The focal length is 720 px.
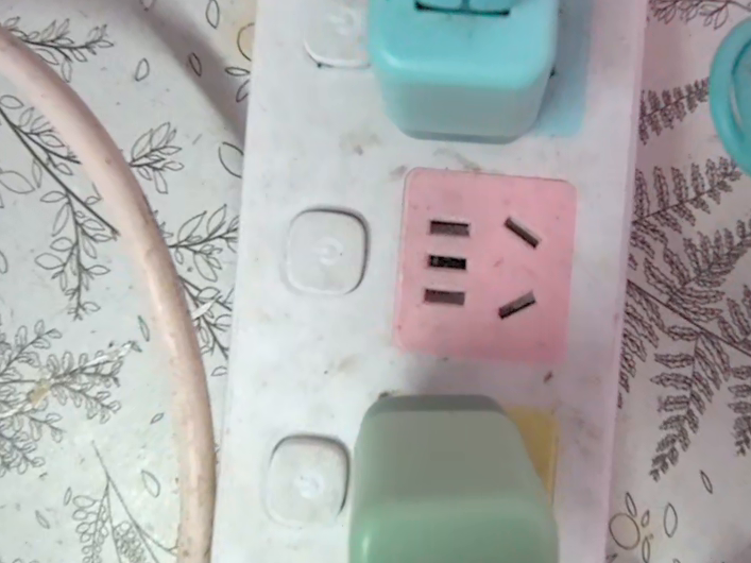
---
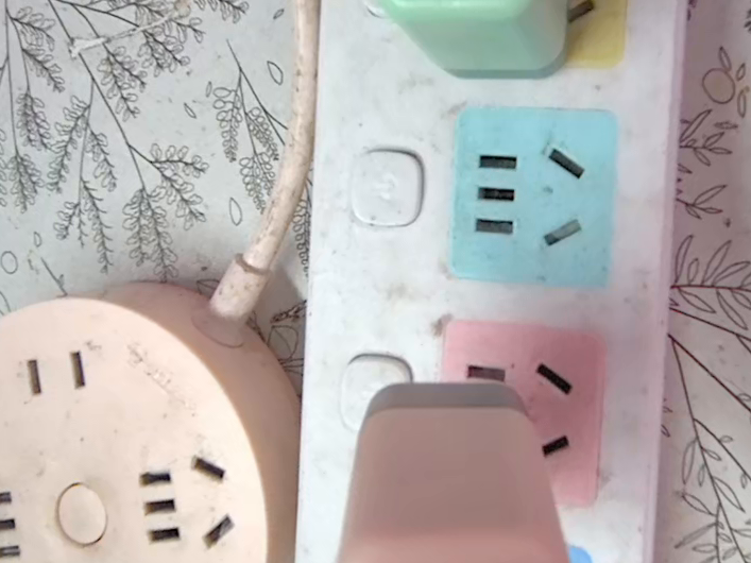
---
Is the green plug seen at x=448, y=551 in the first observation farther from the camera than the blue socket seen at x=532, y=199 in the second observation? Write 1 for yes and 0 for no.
0
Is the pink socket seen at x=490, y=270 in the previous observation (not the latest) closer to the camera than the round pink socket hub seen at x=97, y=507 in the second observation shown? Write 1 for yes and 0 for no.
1
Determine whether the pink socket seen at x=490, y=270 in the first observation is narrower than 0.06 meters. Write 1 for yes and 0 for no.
1
